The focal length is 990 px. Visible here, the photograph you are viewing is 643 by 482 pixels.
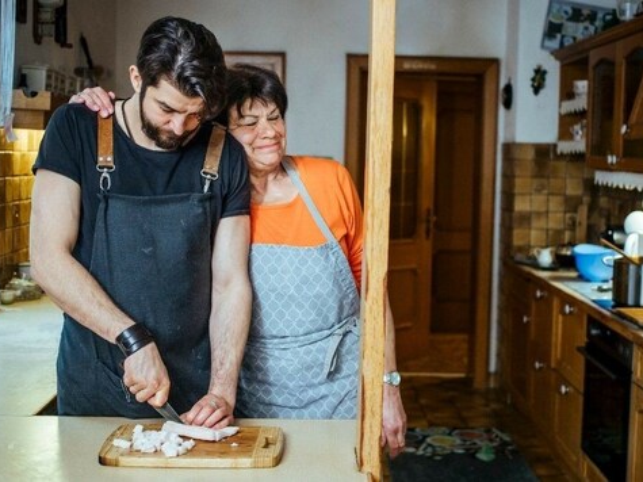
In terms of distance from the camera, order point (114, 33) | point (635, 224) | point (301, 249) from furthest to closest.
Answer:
point (114, 33) → point (635, 224) → point (301, 249)

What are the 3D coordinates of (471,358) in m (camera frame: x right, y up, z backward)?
(0.96, -0.75, -6.29)

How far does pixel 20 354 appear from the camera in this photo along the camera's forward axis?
9.44 feet

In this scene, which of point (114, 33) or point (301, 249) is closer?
point (301, 249)

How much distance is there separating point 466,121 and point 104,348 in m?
5.61

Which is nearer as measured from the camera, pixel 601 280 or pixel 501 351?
pixel 601 280

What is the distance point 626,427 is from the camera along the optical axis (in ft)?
11.7

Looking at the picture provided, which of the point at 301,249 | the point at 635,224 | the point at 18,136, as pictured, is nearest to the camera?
the point at 301,249

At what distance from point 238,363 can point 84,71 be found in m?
2.98

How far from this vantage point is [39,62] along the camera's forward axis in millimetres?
4119

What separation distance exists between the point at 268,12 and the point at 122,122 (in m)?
3.96

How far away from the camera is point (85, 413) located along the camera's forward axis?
226 centimetres

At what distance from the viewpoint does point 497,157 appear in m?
6.12

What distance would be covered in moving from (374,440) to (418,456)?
3.07m

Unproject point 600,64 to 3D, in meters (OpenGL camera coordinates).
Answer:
(1.34, 0.85, -4.72)

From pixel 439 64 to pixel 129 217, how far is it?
13.7ft

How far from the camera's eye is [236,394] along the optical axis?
224 cm

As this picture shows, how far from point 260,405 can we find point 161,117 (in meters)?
0.75

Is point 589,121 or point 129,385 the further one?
point 589,121

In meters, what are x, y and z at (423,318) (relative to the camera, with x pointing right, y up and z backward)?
(0.69, -0.53, -6.72)

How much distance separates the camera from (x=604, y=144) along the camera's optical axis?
4641mm

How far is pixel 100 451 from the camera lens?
1.80 metres

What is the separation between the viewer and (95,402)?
7.38 feet
